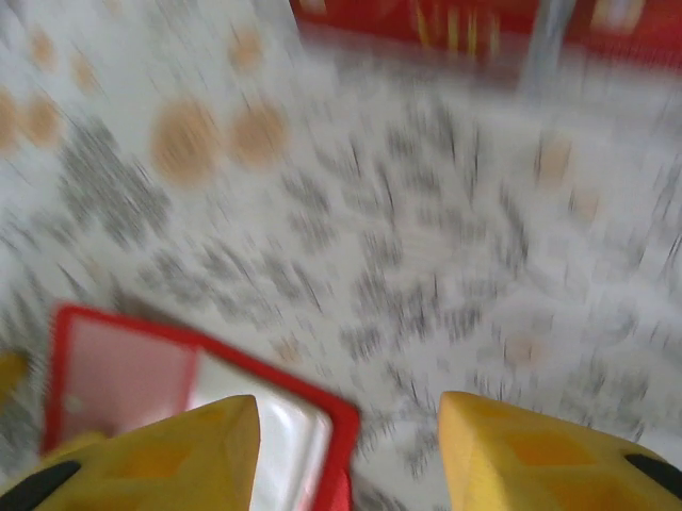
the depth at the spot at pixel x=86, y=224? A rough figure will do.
roughly 230 millimetres
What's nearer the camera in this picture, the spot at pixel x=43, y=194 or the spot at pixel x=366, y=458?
the spot at pixel x=366, y=458
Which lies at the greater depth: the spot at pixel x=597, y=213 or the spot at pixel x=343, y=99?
the spot at pixel x=343, y=99
